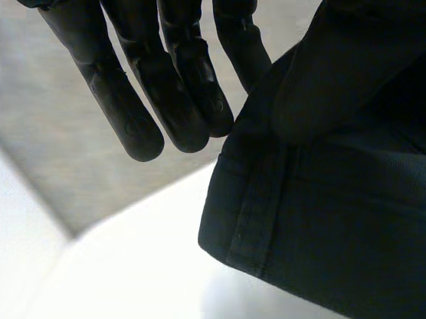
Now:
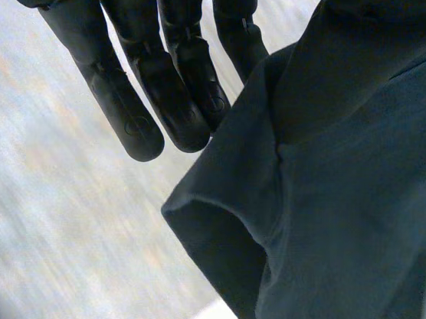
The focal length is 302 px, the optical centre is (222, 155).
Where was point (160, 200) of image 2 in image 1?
hidden
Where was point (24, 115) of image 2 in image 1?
out of view
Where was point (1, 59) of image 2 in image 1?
out of view
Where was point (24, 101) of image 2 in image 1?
out of view
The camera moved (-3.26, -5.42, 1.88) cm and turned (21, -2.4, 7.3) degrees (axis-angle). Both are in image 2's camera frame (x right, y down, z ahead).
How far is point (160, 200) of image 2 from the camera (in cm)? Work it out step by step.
Same point in image 1: hidden, so can't triangulate
Estimated depth ≈ 55.5 cm
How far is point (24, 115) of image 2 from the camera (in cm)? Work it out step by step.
Same point in image 1: out of view, so can't triangulate
Estimated depth ≈ 53.2 cm
